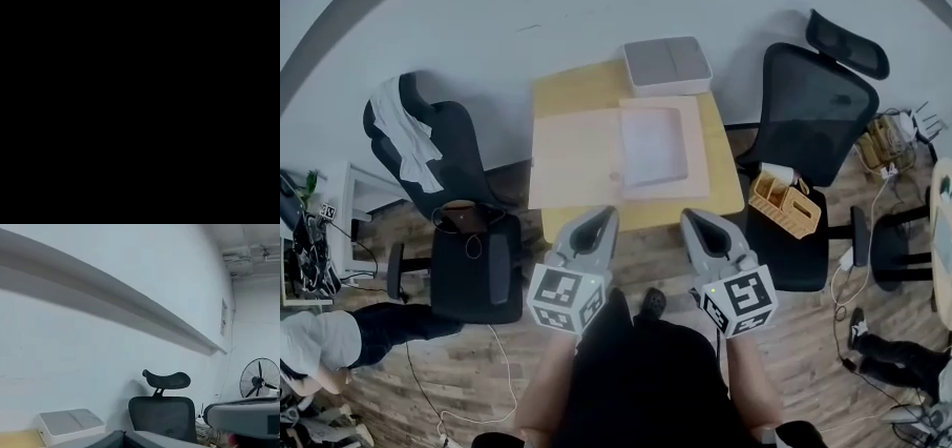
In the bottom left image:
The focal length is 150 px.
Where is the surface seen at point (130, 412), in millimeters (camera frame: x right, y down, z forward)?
(-48, 448, 824)

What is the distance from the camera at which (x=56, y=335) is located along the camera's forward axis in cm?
64.6

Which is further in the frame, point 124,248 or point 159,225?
point 159,225

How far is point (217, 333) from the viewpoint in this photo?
217.9 cm

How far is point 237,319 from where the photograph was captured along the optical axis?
10.424 ft

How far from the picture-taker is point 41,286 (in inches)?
23.25

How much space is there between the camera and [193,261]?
1.49 meters

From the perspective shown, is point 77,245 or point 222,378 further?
point 222,378

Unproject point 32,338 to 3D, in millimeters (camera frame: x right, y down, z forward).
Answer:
(-458, 0, 565)

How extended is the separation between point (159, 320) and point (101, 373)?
68.5 centimetres

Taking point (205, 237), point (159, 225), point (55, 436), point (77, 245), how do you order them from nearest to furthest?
point (55, 436)
point (77, 245)
point (159, 225)
point (205, 237)

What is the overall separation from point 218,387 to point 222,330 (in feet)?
4.15

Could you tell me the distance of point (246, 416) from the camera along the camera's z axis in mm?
124

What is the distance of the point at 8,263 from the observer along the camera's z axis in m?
0.48

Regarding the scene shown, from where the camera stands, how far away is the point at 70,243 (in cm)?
52.9

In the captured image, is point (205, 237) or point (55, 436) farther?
point (205, 237)

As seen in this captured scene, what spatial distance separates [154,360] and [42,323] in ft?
2.92

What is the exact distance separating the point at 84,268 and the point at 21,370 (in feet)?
1.72

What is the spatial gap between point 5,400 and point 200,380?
232.7cm

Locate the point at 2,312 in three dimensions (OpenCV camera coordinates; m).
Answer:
(-0.537, -0.114, 0.470)

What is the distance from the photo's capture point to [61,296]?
0.66 meters

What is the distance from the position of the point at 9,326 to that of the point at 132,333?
2.390ft

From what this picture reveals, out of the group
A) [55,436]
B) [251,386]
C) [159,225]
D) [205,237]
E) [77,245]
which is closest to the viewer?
[55,436]
